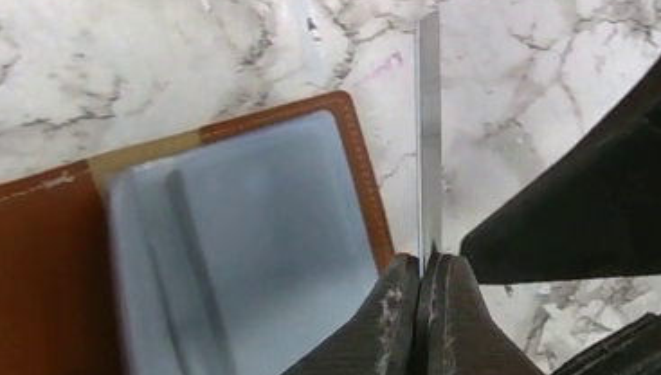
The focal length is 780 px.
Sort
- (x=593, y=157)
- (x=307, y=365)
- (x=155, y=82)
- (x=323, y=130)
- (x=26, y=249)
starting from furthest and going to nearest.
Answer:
1. (x=323, y=130)
2. (x=155, y=82)
3. (x=26, y=249)
4. (x=593, y=157)
5. (x=307, y=365)

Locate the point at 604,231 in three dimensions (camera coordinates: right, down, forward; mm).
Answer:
(73, 12, 201)

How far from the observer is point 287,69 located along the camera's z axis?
264 mm

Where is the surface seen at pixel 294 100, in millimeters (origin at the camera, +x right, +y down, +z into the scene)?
(-11, -29, 267)

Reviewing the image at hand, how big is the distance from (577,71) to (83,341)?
0.252m

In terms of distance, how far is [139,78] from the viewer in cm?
23.3

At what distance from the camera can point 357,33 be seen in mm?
283

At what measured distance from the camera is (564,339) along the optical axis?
1.131 feet

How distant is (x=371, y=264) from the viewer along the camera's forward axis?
0.875 ft

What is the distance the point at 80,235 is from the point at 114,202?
0.47 inches

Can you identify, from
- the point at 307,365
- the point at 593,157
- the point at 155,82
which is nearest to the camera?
the point at 307,365

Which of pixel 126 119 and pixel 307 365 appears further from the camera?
pixel 126 119

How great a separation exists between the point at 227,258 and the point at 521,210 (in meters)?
0.087

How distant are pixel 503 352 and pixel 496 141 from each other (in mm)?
240

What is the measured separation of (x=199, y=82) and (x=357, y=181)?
6.3 centimetres

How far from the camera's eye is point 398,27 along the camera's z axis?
0.295 m

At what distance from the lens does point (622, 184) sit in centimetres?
19.4

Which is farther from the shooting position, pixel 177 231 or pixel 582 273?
pixel 177 231

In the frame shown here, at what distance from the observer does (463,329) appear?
10.2cm

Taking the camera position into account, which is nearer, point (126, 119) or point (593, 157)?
point (593, 157)

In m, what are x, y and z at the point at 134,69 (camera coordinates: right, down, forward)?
(-0.054, -0.034, 0.233)

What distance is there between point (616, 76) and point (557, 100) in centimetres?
5.7

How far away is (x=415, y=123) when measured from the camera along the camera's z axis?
0.297 meters
